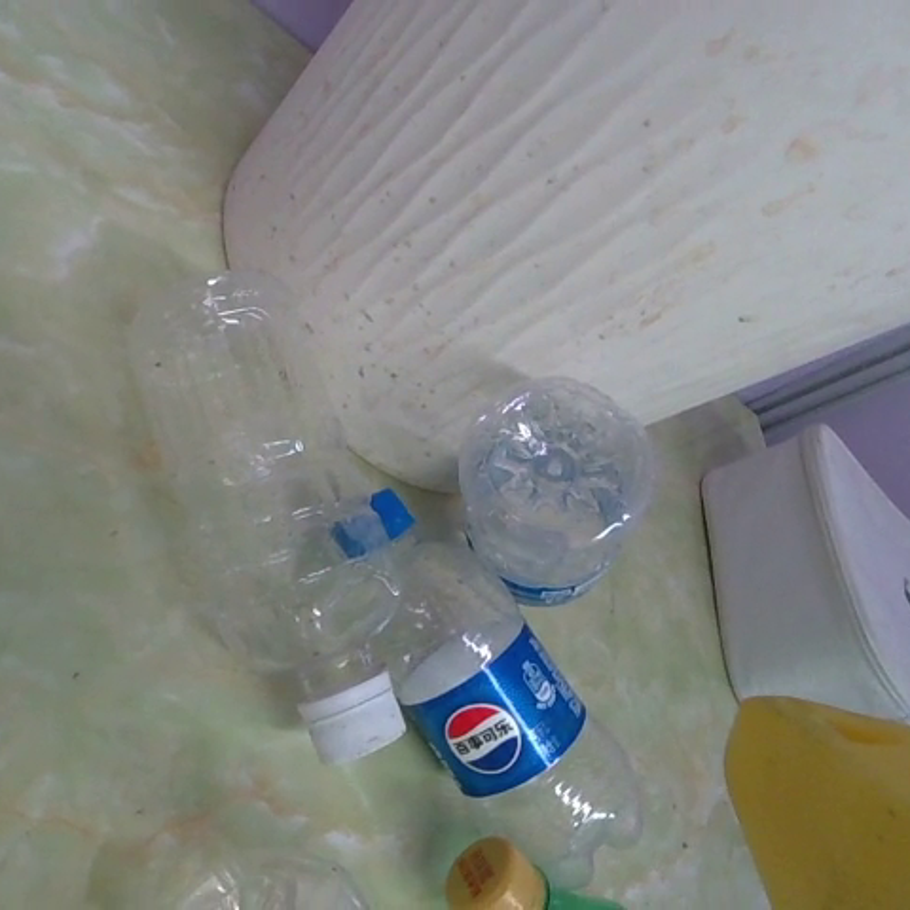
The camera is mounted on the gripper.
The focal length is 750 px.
- To move the view from the Pepsi bottle @ (546, 778) over to the white cap @ (353, 721), should the frame pan right or left? Format: JSON
- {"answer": "left"}
- Someone behind the camera has a finger on the Pepsi bottle @ (546, 778). Should I tell them to slide it left or right to reach the white cap @ (353, 721)? Format: JSON
- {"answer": "left"}
